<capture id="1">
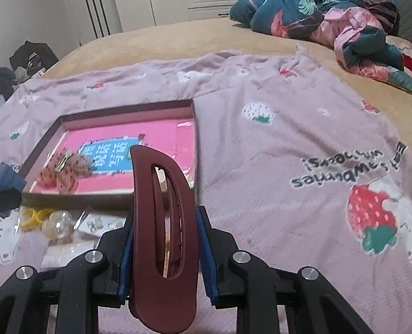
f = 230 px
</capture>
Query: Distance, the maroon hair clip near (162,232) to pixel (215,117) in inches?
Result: 13.7 inches
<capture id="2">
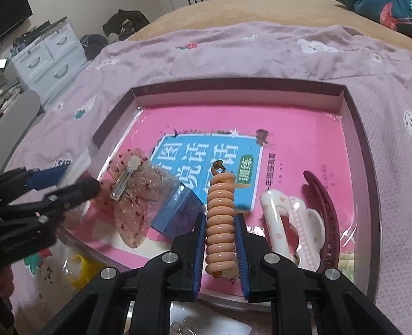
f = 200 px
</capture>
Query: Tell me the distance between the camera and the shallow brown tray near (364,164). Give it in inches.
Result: 5.3 inches
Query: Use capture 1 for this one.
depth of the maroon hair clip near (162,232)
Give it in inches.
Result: 3.9 inches
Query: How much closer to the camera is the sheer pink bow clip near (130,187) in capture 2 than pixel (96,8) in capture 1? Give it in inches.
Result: 86.4 inches
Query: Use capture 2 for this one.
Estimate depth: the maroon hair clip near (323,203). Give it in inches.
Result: 4.8 inches
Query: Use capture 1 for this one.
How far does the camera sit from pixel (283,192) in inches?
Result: 11.6 inches
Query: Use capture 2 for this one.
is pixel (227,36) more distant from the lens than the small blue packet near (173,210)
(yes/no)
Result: yes
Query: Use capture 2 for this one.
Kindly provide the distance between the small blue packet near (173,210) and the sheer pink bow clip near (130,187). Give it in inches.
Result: 2.3 inches
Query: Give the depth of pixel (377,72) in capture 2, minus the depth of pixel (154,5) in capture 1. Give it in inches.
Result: -73.1 inches
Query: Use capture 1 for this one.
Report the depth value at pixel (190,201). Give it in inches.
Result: 4.5 inches
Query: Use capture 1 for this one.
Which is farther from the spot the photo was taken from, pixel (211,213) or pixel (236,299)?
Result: pixel (211,213)
